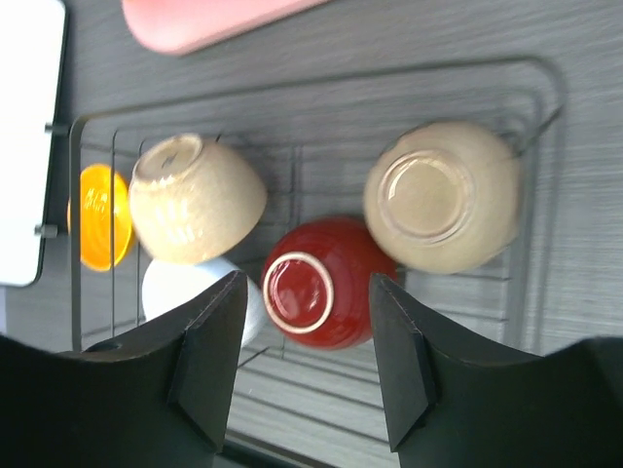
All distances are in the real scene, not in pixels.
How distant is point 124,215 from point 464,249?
0.374 metres

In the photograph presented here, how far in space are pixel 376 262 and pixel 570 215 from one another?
5.61 inches

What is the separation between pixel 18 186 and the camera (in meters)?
0.529

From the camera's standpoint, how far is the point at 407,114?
323mm

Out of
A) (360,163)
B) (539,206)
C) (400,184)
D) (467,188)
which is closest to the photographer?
(467,188)

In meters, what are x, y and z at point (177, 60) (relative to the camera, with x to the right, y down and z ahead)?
(-0.160, -0.204, 0.448)

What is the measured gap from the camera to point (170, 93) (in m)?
0.455

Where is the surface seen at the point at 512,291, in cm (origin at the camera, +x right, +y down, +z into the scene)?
(15.3, 4.4, 29.0)

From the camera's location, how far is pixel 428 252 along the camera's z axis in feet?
0.794

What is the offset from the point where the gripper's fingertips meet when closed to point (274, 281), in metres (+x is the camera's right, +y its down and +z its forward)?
(-0.027, 0.018, 0.141)

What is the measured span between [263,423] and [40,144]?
0.482m

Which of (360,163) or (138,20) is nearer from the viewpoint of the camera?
(360,163)

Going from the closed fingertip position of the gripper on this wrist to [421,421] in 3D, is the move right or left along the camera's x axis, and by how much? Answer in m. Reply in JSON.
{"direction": "right", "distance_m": 0.025}

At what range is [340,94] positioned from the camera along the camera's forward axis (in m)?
0.351

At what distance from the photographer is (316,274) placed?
272mm

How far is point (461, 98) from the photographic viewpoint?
0.301 metres

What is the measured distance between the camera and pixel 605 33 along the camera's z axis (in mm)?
257

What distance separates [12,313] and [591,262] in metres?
0.839

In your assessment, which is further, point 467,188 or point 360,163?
point 360,163

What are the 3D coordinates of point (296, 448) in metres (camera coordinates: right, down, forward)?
(-0.017, 0.223, 0.392)

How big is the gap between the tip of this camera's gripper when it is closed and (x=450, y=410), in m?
0.092

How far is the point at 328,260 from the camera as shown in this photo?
0.903 feet

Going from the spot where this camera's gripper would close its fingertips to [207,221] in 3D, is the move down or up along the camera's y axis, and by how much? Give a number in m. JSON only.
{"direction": "up", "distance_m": 0.027}

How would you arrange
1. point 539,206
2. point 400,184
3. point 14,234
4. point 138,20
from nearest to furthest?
point 400,184
point 539,206
point 138,20
point 14,234

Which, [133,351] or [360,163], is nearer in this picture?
[133,351]

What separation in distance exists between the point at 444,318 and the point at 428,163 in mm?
159

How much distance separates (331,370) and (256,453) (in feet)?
0.503
